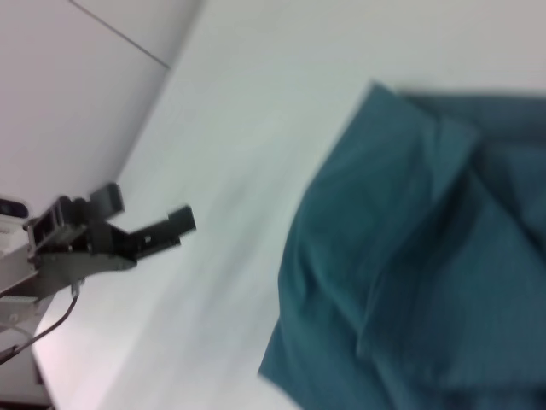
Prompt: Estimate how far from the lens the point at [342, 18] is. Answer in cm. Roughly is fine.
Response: 47 cm

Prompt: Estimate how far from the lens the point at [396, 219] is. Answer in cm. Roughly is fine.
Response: 34 cm

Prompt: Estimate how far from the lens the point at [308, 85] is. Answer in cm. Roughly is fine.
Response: 48 cm

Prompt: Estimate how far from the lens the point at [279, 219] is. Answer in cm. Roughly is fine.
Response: 44 cm

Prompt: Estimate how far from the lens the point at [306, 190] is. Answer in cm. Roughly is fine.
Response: 40 cm

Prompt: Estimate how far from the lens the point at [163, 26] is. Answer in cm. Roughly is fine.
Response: 71 cm

